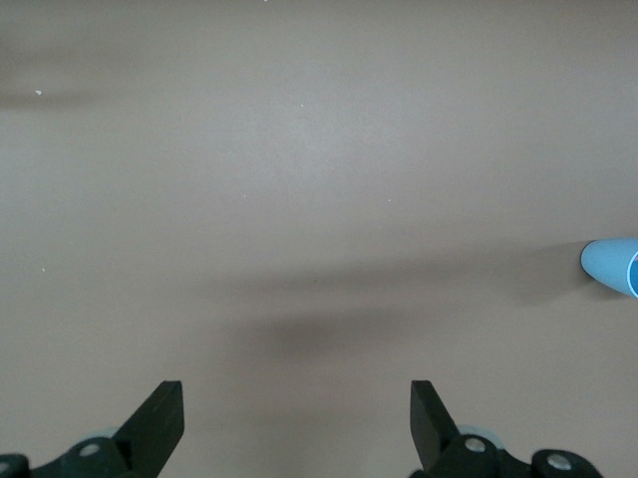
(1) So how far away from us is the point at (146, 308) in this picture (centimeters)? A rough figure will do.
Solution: 57
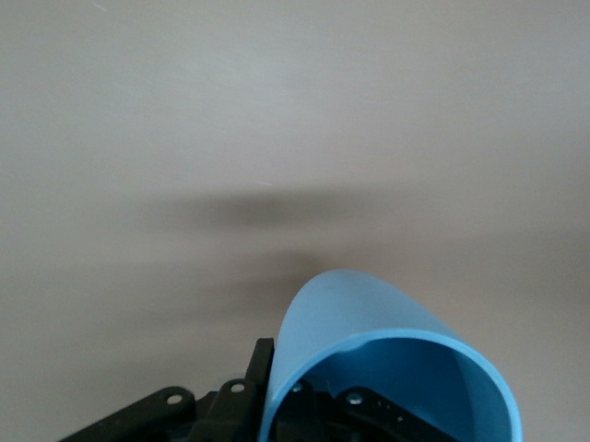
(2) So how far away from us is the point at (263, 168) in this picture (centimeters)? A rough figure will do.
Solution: 30
